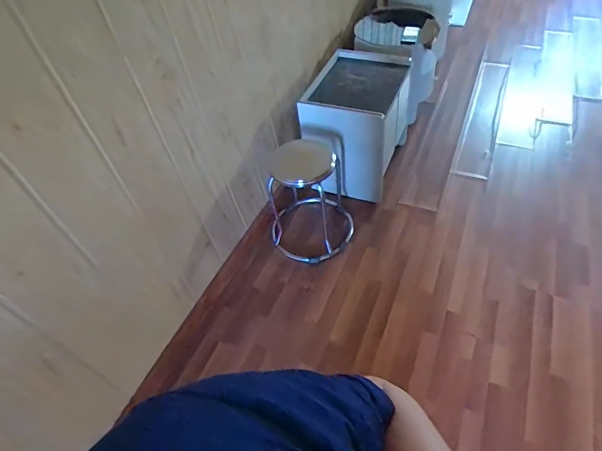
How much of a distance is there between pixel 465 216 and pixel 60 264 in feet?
4.976

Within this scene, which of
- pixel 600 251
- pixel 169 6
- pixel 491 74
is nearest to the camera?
pixel 169 6

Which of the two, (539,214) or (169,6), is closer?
(169,6)

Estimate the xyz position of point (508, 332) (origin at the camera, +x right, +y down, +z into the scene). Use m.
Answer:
(0.758, 0.393, 1.405)

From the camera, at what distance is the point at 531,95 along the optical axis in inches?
89.46

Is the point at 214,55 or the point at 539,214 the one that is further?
the point at 539,214

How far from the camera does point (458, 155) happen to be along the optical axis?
6.621 ft

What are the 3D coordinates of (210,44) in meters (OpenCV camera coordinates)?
(-0.286, -0.580, 1.322)

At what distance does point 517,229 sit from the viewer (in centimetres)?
167.9

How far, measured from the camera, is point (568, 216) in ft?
5.560

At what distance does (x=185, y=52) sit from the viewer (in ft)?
4.036

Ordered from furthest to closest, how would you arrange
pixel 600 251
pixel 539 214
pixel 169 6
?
pixel 539 214, pixel 600 251, pixel 169 6

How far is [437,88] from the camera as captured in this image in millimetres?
2411

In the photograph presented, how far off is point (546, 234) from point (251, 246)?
126.9 cm

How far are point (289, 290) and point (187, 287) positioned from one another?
0.399 m

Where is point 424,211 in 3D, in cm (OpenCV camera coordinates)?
(57.1, -6.5, 180.2)

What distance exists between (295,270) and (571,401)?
109.4 centimetres

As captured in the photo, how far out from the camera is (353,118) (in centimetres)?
164.8

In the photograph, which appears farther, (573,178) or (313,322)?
(573,178)

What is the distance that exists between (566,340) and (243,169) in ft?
4.523

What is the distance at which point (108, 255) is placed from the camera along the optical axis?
1302mm

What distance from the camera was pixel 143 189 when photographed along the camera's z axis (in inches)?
47.88

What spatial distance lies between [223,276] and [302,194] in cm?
53.0
